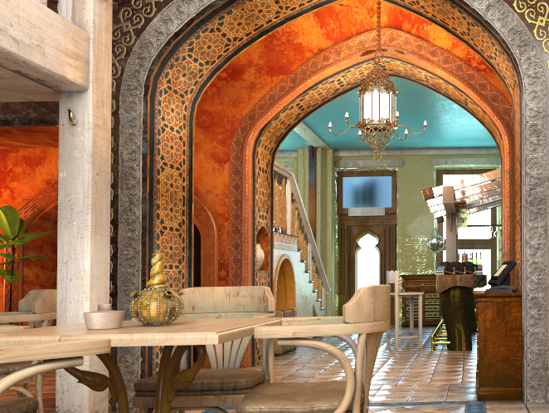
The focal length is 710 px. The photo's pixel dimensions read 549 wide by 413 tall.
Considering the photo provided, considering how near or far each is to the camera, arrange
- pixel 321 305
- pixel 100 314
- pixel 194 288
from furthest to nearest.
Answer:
1. pixel 321 305
2. pixel 194 288
3. pixel 100 314

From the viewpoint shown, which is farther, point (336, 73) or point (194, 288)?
point (336, 73)

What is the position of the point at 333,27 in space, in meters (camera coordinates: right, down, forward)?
(0.79, -2.48, 10.23)

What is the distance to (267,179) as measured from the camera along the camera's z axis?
444 inches

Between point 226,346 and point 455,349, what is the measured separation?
7154 millimetres

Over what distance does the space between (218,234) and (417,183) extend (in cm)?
827

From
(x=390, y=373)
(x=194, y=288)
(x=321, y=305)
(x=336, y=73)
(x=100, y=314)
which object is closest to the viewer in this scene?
(x=100, y=314)

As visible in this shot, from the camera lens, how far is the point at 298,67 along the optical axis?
10479 millimetres

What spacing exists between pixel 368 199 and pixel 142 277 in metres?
11.3

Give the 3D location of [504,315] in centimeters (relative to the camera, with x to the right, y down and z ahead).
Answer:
(215, 103, 644)

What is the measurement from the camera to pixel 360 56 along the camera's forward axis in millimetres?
10165

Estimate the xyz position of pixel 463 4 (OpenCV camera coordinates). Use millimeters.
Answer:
(1752, -1959, 6761)

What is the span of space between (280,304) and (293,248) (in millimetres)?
1014

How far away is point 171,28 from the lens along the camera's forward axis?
7.37 m

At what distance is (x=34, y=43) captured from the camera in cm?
469

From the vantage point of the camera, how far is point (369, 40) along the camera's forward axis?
10.1 metres

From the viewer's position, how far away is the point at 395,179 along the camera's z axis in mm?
17870

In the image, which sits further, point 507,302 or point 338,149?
point 338,149

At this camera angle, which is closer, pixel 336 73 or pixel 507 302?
pixel 507 302

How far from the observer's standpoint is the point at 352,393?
311cm

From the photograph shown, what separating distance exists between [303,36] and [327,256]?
8177 millimetres

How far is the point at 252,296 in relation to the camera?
4.66m

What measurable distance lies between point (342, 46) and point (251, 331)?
7.49 meters
